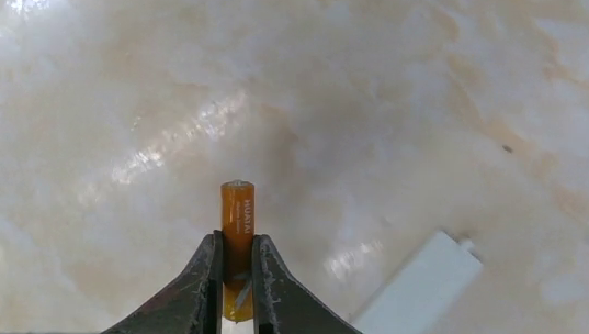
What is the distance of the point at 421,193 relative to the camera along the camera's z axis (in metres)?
0.187

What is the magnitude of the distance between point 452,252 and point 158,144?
0.122m

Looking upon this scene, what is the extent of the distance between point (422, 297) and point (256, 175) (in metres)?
0.083

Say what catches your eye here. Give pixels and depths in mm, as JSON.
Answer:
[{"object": "orange-brown battery", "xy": [238, 206], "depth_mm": 141}]

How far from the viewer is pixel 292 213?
18.7 centimetres

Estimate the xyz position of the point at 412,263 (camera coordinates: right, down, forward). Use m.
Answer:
(0.046, 0.038, 0.191)

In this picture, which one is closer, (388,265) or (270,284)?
(270,284)

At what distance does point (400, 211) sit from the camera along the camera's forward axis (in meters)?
0.188

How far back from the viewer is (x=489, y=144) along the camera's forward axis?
184 mm

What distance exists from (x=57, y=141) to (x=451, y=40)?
0.154 m

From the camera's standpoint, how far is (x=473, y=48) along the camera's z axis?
0.586 feet

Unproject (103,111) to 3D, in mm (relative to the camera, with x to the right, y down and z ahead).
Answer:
(-74, -22, 179)

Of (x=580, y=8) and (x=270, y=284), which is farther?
(x=580, y=8)

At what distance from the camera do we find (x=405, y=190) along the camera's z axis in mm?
187

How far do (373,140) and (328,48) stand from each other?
1.49 inches

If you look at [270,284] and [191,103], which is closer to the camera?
[270,284]

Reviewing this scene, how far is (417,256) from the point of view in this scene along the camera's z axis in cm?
19.1

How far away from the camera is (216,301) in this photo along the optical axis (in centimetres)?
10.4
